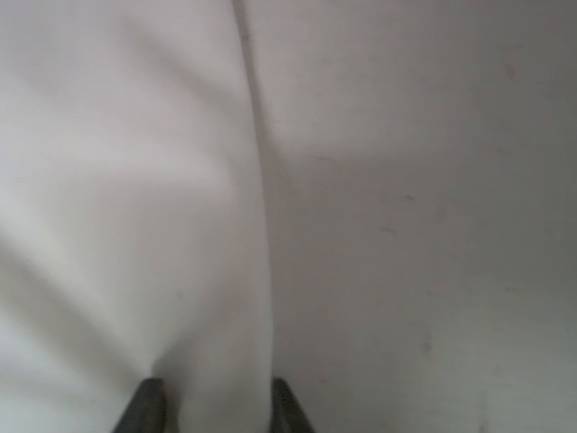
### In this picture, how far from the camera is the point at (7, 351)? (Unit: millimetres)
77 millimetres

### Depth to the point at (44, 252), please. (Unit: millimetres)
76 millimetres

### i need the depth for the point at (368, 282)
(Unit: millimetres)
100 millimetres

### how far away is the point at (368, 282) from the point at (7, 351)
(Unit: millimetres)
93 millimetres

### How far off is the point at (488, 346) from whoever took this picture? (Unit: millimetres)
110 millimetres

